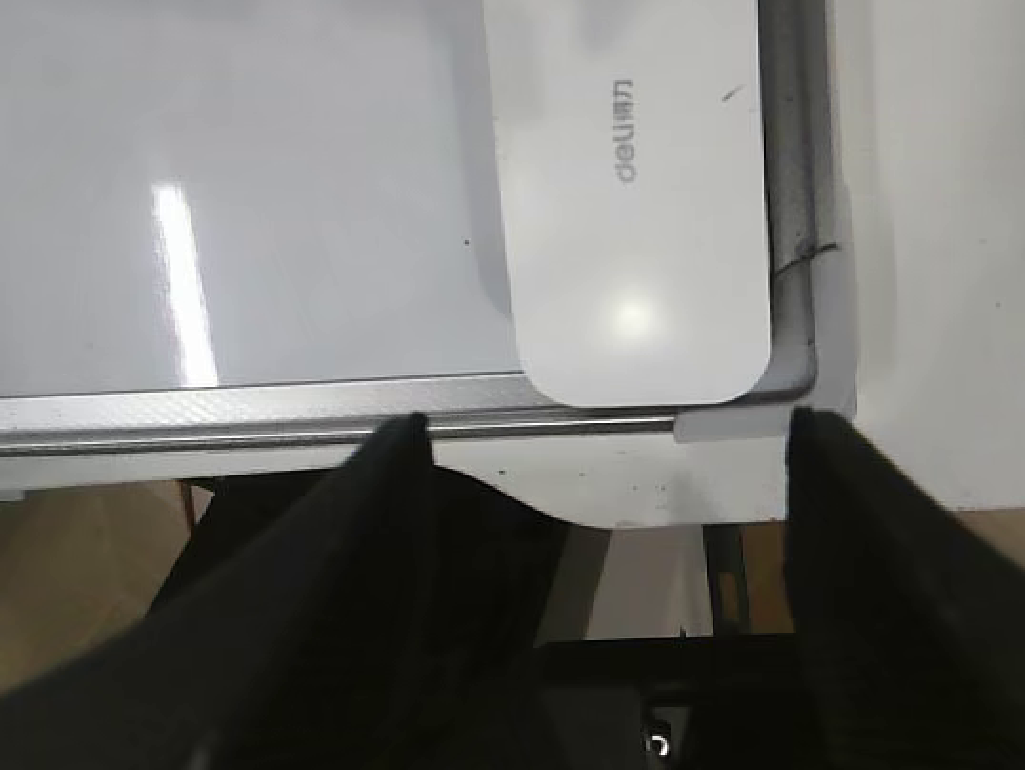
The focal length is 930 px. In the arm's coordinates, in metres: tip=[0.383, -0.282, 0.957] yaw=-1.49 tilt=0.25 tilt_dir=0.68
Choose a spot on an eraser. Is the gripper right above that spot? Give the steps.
Eraser: pixel (627, 122)
Where the gripper would land: (658, 296)
Offset right in the image ≈ -0.007 m
Offset up in the image ≈ 0.040 m
Image right, in the arm's axes = (cos(yaw), sin(yaw)) = (cos(-1.49), sin(-1.49)) = (0.081, -0.997)
Image up, in the arm's axes = (-sin(yaw), cos(yaw)) = (0.997, 0.081)
Move = offset right × image right + offset up × image up = -0.007 × (0.081, -0.997) + 0.040 × (0.997, 0.081) = (0.039, 0.010) m
New position = tip + move = (0.383, -0.282) + (0.039, 0.010) = (0.422, -0.272) m
Distance to move = √(0.039² + 0.010²) = 0.040 m
Lined up (within 0.02 m)? 0.040 ≥ 0.02, so no
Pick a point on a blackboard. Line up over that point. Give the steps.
Blackboard: pixel (288, 84)
Where the gripper would land: (658, 296)
Offset right in the image ≈ -0.102 m
Offset up in the image ≈ 0.047 m
Image right, in the arm's axes = (cos(yaw), sin(yaw)) = (cos(-1.49), sin(-1.49)) = (0.081, -0.997)
Image up, in the arm's axes = (-sin(yaw), cos(yaw)) = (0.997, 0.081)
Move = offset right × image right + offset up × image up = -0.102 × (0.081, -0.997) + 0.047 × (0.997, 0.081) = (0.039, 0.106) m
New position = tip + move = (0.383, -0.282) + (0.039, 0.106) = (0.422, -0.176) m
Distance to move = √(0.039² + 0.106²) = 0.113 m
Lined up before the move (within 0.02 m)? 0.113 ≥ 0.02, so no
